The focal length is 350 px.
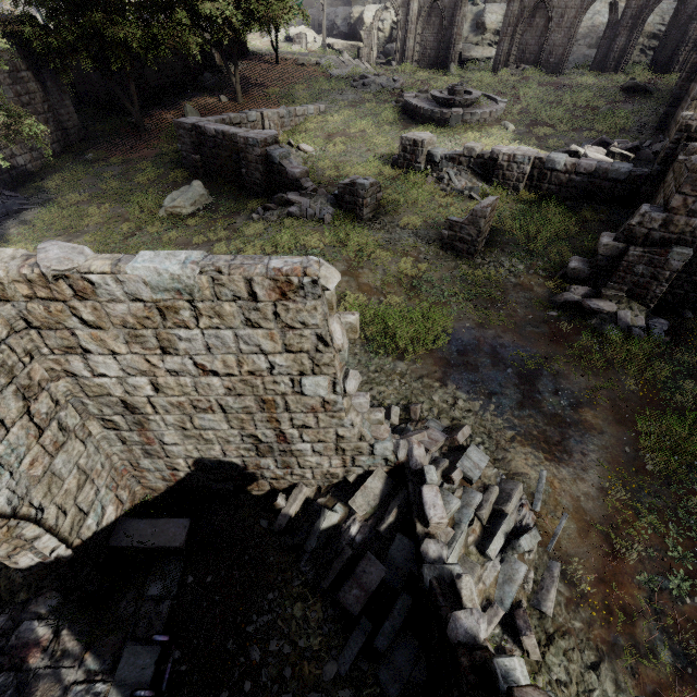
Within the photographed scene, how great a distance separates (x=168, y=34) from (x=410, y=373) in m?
24.9

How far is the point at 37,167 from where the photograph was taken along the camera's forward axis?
19688 millimetres

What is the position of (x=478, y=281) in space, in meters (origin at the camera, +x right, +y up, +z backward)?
(4.38, 2.26, -11.74)

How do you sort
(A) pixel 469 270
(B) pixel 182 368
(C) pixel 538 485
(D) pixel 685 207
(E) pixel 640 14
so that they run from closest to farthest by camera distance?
(B) pixel 182 368
(C) pixel 538 485
(D) pixel 685 207
(A) pixel 469 270
(E) pixel 640 14

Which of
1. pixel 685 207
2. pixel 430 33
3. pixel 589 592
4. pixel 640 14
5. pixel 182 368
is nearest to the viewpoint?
pixel 182 368

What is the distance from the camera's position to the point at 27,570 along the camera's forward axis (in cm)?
452

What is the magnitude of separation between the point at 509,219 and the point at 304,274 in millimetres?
12307

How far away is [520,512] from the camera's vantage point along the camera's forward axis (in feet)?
21.7

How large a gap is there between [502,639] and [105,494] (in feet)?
22.2

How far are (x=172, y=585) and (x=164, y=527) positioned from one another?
0.96 metres

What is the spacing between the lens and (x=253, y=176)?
632 inches

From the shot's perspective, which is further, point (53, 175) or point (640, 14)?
point (640, 14)

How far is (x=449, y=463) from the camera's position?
7027 mm

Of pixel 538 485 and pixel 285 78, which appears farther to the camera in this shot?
pixel 285 78

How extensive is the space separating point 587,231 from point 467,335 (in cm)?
727

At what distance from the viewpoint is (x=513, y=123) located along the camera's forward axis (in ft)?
66.2

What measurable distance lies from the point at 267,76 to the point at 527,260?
97.6ft

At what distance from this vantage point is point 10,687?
5.05 metres

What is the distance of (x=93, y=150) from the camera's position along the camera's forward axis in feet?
68.3

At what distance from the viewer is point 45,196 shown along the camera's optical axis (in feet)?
57.3

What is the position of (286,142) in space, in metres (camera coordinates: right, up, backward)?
(-3.56, 11.93, -20.14)

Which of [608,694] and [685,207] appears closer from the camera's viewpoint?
[608,694]

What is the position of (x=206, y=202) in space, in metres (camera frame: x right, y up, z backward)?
(-6.70, 6.91, -16.44)
